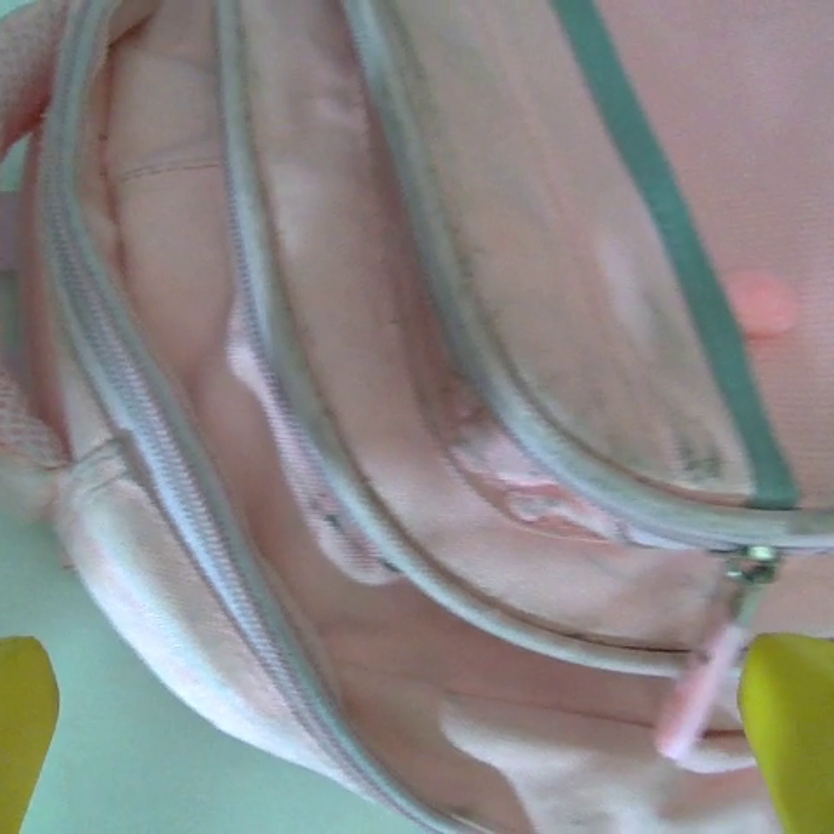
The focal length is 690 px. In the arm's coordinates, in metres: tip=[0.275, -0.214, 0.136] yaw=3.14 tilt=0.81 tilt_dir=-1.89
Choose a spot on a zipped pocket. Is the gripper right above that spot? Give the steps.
Zipped pocket: pixel (400, 435)
Spot straight below the gripper: (317, 659)
Error right in the picture: about 0.010 m
Error up in the picture: about 0.042 m
Picture right, in the arm's axes = (cos(yaw), sin(yaw)) = (cos(3.14), sin(3.14)) = (-1.000, 0.002)
Picture up, in the arm's axes = (-sin(yaw), cos(yaw)) = (-0.002, -1.000)
Move = error right * picture right + error up * picture up = 0.010 * (-1.000, 0.002) + 0.042 * (-0.002, -1.000) = (-0.010, -0.042) m
New position = tip + move = (0.275, -0.214) + (-0.010, -0.042) = (0.265, -0.256) m
Length of the move = sqrt((-0.010)^2 + (-0.042)^2) = 0.043 m
Lined up (within 0.02 m)? 0.043 >= 0.02, so no
